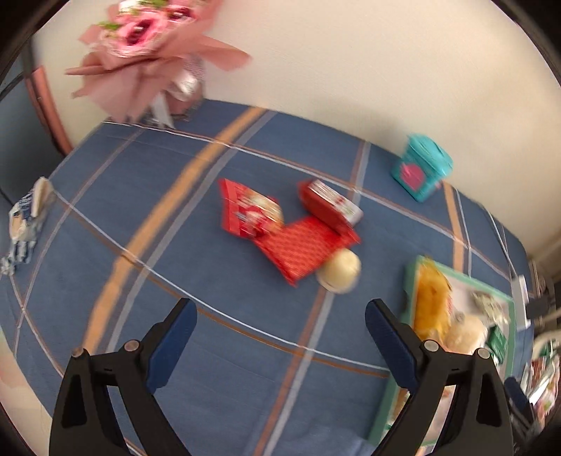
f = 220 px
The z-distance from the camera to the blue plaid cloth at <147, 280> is 0.21 metres.
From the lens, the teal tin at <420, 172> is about 0.27 metres away.
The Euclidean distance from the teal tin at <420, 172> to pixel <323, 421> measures 0.36 metres.
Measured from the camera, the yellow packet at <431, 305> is 0.18 metres away.
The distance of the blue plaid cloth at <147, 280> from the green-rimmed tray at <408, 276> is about 0.31 metres.
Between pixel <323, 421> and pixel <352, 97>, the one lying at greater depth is pixel <352, 97>.
